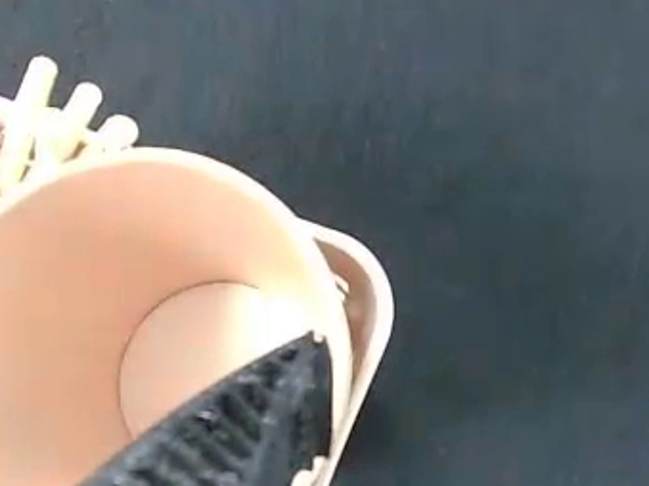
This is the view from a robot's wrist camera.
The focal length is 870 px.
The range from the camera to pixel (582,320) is 330 millimeters.
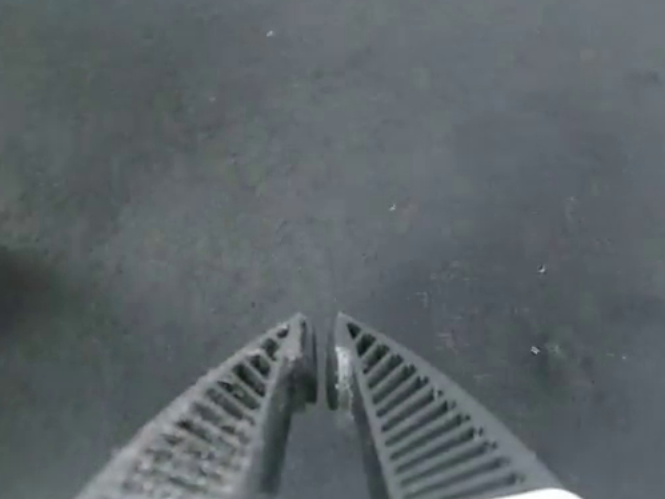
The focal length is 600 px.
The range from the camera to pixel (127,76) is 213 millimeters.
